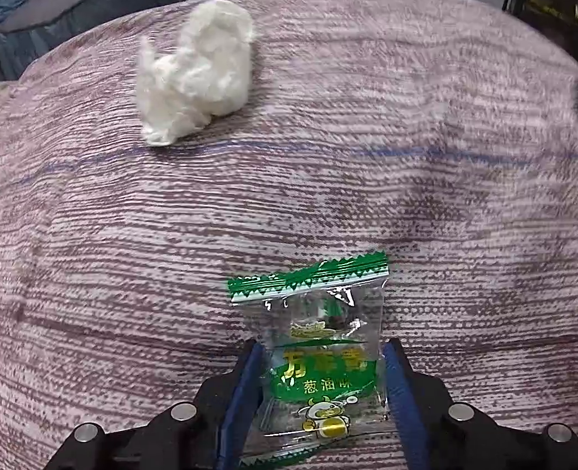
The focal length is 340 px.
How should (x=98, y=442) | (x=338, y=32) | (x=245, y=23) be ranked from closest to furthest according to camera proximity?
(x=98, y=442)
(x=245, y=23)
(x=338, y=32)

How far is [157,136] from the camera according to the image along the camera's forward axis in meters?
0.137

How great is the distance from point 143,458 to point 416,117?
155 mm

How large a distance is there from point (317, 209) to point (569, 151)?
0.122 m

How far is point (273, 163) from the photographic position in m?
0.137

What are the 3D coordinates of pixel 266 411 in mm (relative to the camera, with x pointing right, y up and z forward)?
(-9, -61, 107)

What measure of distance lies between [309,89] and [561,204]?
0.125 m

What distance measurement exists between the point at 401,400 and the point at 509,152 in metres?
0.114

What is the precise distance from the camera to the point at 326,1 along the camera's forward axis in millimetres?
196

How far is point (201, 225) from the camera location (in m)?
0.128

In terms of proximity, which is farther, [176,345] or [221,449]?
[176,345]

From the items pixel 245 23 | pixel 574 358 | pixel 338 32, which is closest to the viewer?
pixel 574 358

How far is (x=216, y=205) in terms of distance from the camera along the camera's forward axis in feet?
0.429

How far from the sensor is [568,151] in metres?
0.116

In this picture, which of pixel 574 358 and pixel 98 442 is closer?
pixel 98 442

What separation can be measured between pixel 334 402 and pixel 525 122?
149 millimetres

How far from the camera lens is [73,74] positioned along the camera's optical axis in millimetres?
229

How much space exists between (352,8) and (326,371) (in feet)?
0.700

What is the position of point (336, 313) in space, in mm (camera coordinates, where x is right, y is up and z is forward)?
(16, -27, 115)

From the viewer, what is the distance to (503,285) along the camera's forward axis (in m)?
0.118

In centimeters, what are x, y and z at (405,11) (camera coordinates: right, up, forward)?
(7.2, 15.0, 18.2)

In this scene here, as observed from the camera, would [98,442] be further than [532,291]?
No

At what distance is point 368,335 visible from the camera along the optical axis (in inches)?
4.54
